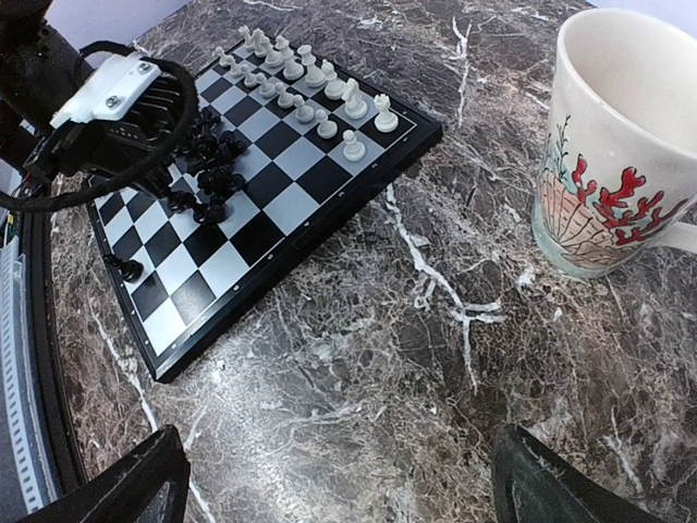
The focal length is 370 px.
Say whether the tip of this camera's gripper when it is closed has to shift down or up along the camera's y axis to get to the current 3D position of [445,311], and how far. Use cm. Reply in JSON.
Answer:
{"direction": "up", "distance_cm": 2.2}

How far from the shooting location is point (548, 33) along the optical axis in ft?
0.960

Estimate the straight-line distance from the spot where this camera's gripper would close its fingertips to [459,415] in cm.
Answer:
12.9

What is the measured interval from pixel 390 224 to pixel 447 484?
0.561ft

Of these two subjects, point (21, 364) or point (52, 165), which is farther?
point (21, 364)

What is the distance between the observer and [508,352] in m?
0.202

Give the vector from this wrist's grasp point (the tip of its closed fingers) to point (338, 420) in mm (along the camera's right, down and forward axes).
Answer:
(-1, 44, 119)

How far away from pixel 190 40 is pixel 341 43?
26.5 cm

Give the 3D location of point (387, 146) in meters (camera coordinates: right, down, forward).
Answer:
(0.035, -0.084, 0.261)

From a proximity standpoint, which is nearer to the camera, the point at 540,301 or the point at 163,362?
the point at 540,301

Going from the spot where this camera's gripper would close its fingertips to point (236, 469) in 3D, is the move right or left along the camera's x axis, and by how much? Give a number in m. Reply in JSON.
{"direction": "left", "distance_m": 0.067}

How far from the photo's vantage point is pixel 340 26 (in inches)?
14.53

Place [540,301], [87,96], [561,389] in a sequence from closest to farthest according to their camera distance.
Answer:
[87,96]
[561,389]
[540,301]

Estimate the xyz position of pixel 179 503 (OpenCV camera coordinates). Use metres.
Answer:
(-0.046, 0.070, 0.086)

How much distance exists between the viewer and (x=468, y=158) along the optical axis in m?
0.259

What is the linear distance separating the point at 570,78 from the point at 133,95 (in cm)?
18.8

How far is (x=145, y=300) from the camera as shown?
0.873 ft

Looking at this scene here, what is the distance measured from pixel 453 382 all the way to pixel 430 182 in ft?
0.457

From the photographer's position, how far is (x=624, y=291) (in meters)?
0.193

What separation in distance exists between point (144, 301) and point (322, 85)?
9.30 inches

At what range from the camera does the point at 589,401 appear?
17.6 centimetres

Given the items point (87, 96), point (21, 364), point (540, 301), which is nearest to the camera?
point (87, 96)

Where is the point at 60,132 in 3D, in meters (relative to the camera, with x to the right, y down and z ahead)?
(-0.159, -0.074, 0.164)

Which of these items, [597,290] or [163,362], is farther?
[163,362]

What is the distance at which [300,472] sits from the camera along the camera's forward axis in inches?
8.08

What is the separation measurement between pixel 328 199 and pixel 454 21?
260mm

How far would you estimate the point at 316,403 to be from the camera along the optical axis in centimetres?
22.0
